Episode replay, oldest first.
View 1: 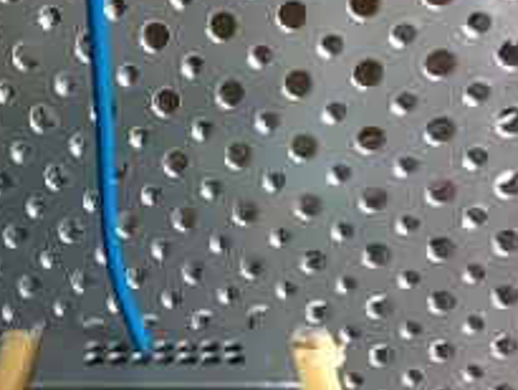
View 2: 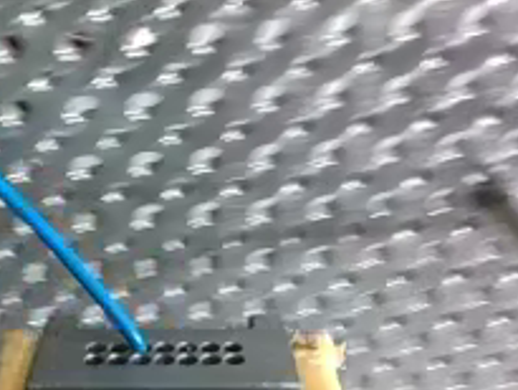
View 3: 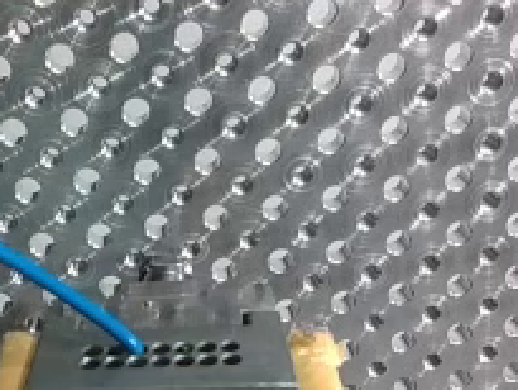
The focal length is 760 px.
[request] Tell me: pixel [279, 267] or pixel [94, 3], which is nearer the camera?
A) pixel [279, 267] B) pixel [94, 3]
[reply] B
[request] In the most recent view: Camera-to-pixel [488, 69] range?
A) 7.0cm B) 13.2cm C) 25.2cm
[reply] C
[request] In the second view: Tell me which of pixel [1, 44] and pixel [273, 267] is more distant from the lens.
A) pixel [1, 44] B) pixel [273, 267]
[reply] B
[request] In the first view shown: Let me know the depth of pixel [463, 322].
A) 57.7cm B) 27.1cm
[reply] B
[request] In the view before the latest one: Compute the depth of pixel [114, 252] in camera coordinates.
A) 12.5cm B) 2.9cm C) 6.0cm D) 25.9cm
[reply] D
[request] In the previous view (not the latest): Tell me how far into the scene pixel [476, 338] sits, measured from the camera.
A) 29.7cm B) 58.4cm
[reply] A
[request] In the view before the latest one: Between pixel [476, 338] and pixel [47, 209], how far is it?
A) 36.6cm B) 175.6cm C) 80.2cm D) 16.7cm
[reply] D
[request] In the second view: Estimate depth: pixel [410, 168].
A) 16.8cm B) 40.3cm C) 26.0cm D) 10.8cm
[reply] C
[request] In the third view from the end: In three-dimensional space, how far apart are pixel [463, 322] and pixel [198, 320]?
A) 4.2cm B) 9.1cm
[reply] B
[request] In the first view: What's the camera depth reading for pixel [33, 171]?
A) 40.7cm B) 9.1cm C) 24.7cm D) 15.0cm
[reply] C
